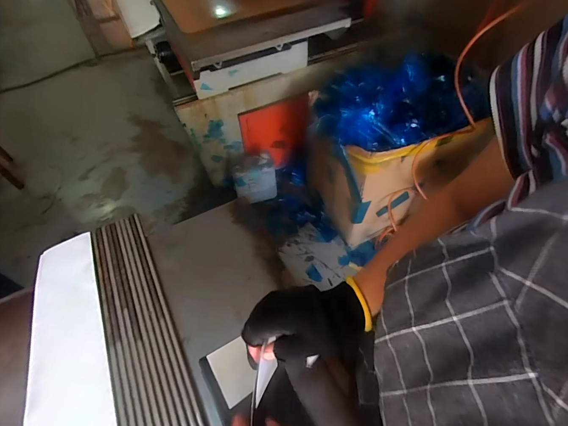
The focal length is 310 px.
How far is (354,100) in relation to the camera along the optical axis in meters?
1.066

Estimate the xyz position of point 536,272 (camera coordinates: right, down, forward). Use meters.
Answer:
(0.135, 0.032, 0.166)

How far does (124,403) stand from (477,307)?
46.0 cm

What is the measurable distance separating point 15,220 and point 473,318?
2.033 meters

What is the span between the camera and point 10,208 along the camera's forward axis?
160.7cm

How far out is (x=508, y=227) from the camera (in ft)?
0.605

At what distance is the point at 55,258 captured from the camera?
0.539 metres

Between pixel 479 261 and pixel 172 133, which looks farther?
pixel 172 133

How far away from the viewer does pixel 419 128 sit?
1002mm

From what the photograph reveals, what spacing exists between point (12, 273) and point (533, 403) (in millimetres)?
1898

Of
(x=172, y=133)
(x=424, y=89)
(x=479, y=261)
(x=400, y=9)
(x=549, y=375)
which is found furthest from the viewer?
(x=172, y=133)

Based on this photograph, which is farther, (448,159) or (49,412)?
(448,159)

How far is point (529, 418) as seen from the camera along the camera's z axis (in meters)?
0.156

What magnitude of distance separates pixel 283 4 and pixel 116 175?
1304 mm

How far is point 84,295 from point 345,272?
1.040 m

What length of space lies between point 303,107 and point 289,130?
13.4 cm

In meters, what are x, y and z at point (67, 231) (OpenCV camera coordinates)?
(-1.123, 0.098, 1.606)

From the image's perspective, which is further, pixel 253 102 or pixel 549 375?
pixel 253 102

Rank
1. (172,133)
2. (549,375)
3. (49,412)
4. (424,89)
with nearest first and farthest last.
(549,375) → (49,412) → (424,89) → (172,133)

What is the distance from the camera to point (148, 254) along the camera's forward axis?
0.559 meters

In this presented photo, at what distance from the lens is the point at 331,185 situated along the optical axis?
1.307 metres

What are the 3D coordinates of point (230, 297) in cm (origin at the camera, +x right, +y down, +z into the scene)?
(-8.9, 14.1, 51.9)

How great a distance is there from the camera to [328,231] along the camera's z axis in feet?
4.849
